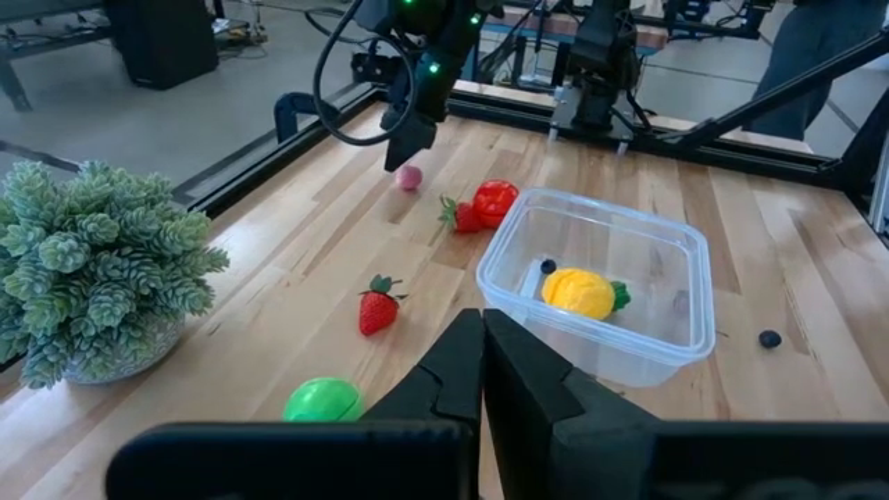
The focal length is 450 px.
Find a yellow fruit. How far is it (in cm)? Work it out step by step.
Pixel: (578, 292)
Edge pixels: (546, 280), (623, 305)
Span in pixels = √((623 − 546)² + (305 − 280)²) = 81 px
Real span ≈ 7.1 cm
Depth = focal length × real span / span in pixels = 450 × 7.1 / 81 = 39.4 cm
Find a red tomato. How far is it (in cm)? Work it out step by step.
Pixel: (497, 193)
Edge pixels: (480, 220), (504, 181)
Span in pixels = √((504 − 480)² + (220 − 181)²) = 46 px
Real span ≈ 5.1 cm
Depth = focal length × real span / span in pixels = 450 × 5.1 / 46 = 49.9 cm
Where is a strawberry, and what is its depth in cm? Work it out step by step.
Pixel: (378, 313)
Edge pixels: (365, 333), (391, 279)
Span in pixels = √((391 − 365)² + (333 − 279)²) = 60 px
Real span ≈ 5.2 cm
Depth = focal length × real span / span in pixels = 450 × 5.2 / 60 = 39.0 cm
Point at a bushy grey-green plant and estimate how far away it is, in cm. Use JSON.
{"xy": [106, 256], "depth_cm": 25.7}
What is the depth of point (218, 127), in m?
2.672
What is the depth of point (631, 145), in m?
0.691
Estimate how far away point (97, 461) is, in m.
0.275
